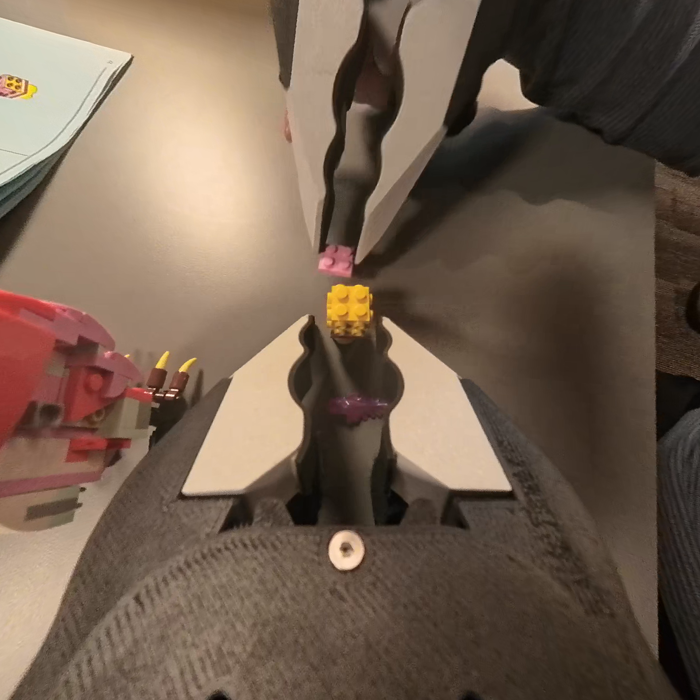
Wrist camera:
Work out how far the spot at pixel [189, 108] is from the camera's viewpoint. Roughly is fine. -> 7 in
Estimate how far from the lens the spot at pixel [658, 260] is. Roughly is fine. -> 41 in
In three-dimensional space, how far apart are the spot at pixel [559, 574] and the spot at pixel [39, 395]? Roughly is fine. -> 5 in
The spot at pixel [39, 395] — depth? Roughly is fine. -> 3 in
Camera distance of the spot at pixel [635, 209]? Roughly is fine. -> 8 in
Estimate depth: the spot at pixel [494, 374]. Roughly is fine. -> 6 in
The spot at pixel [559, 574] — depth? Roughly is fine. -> 2 in
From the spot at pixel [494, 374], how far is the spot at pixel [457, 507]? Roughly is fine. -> 4 in
